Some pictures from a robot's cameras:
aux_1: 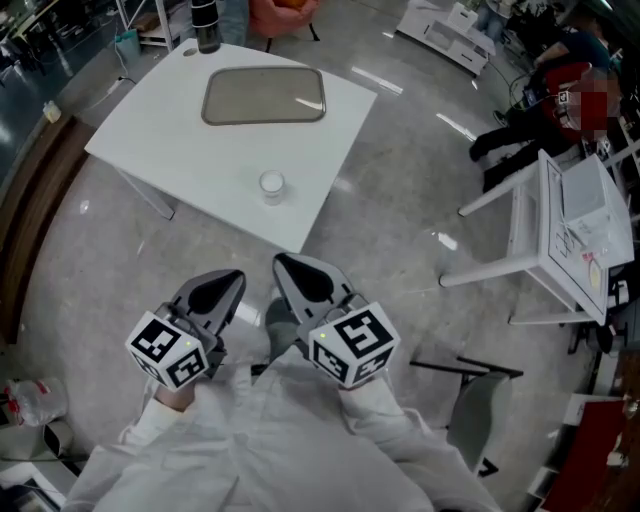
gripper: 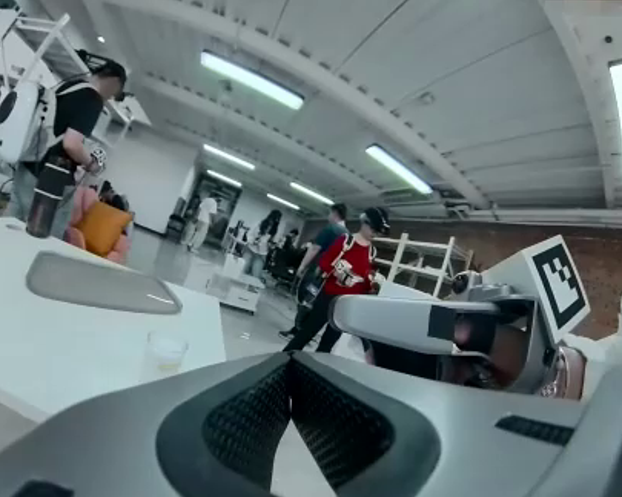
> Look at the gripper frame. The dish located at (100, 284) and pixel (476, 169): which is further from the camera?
pixel (476, 169)
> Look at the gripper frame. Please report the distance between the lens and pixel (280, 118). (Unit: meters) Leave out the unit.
3.43
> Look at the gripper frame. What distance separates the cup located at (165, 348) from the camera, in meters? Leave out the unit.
0.26
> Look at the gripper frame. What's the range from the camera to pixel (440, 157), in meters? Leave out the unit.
2.84
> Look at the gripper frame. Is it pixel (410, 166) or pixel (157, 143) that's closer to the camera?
pixel (410, 166)
